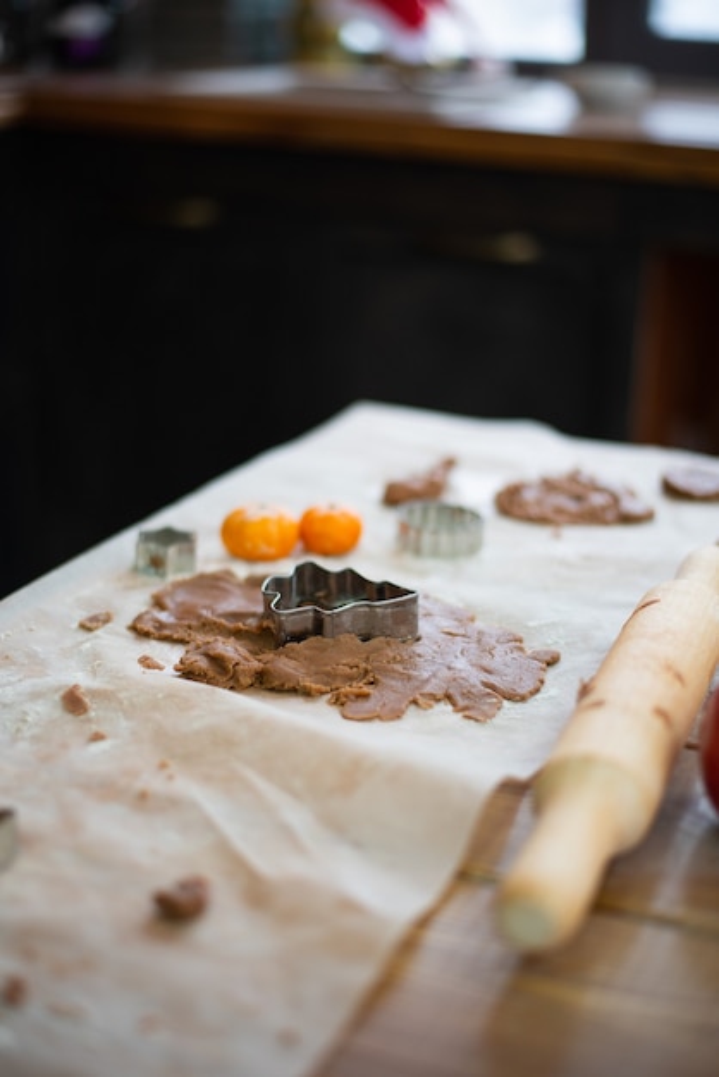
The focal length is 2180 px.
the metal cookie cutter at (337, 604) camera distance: 1.32 meters
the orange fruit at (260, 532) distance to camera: 1.41 meters
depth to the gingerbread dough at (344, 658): 1.24 meters
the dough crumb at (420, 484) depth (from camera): 1.53 meters
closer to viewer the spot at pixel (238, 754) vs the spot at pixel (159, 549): the spot at pixel (238, 754)
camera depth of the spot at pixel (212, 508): 1.51 meters
